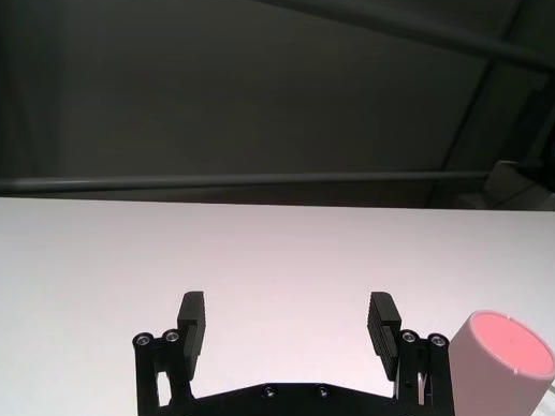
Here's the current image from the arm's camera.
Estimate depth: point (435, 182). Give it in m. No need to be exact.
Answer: 1.38 m.
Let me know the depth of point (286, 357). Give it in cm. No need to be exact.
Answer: 31 cm.
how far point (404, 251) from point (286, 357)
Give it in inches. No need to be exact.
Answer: 9 in.
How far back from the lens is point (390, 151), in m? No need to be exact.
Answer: 1.32 m.
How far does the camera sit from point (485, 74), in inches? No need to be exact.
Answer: 53 in.
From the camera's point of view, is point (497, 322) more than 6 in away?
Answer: Yes.
